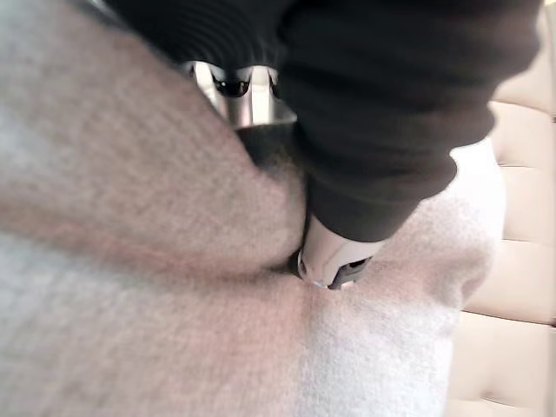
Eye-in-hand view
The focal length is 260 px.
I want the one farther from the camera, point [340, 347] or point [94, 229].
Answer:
Point [340, 347] sits farther back.
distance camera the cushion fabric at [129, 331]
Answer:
The depth is 6.4 centimeters.
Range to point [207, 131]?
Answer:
Approximately 6.2 centimeters.
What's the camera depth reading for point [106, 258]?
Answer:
I'd say 6.3 centimeters.
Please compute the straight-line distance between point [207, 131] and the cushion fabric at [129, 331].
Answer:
5.1 centimeters or so.
